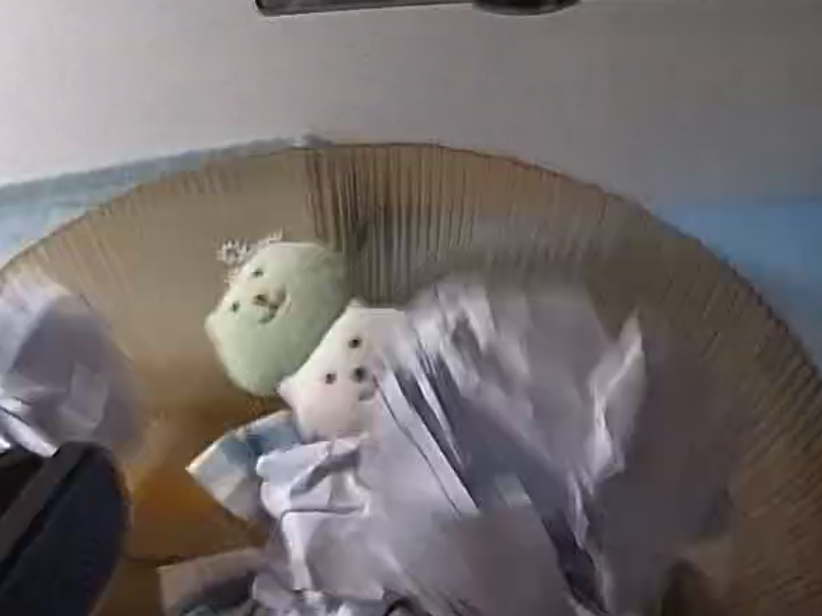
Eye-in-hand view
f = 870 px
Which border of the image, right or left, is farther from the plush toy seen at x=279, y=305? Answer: right
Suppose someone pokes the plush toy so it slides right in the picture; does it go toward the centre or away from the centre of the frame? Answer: toward the centre
